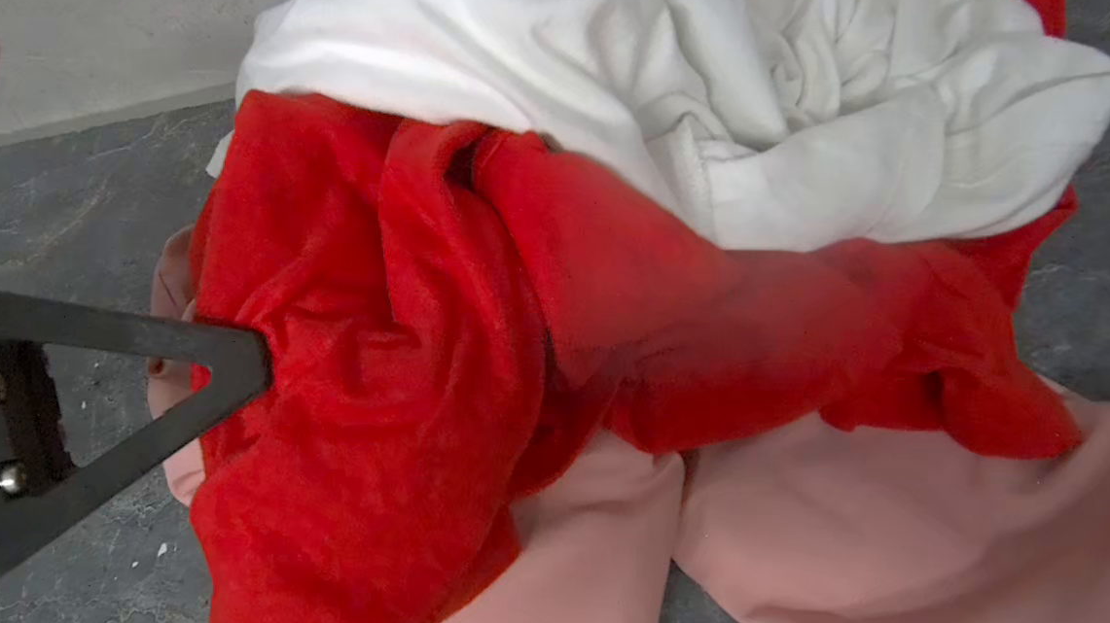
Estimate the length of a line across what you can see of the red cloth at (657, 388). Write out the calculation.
True span: about 23.9 cm
Edges: (272, 386), (1052, 391)
Span in the image = sqrt((1052 - 272)^2 + (391 - 386)^2) = 780 px
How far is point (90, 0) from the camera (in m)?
0.451
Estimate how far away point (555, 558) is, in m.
0.211
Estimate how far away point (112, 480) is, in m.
0.166
